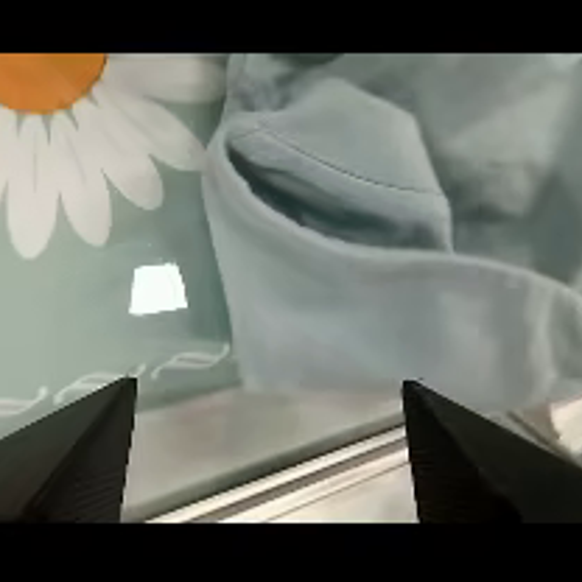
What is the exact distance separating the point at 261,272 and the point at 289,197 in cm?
3.0

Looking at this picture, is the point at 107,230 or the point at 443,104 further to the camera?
the point at 443,104

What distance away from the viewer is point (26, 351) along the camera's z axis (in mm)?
218

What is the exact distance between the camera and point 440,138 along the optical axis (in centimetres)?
28.5

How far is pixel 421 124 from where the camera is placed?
0.275m

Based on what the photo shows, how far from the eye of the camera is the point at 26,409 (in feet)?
0.750

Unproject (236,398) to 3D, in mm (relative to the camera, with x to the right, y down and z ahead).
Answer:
(-23, 46, 286)

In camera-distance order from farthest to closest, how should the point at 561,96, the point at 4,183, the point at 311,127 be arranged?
the point at 561,96 > the point at 311,127 > the point at 4,183

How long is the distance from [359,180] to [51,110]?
0.397ft

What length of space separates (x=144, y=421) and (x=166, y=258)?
7.0cm

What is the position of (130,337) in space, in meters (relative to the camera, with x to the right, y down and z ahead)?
(-0.057, 0.017, 0.239)

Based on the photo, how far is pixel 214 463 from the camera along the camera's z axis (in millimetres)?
298

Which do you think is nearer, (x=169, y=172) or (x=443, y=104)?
(x=169, y=172)

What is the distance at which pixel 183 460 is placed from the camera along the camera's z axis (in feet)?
0.935

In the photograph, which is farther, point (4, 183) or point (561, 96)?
point (561, 96)

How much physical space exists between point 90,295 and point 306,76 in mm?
105

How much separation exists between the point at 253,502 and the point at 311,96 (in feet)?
0.646

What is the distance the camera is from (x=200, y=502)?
0.305 meters

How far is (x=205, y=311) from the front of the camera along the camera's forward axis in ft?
0.832

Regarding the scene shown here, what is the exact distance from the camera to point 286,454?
0.325 metres

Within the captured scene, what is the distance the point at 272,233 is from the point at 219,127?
45mm

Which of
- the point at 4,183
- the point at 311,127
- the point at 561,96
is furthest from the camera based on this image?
the point at 561,96

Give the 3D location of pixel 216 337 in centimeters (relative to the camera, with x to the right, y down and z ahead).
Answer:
(-2.9, 1.8, 26.3)
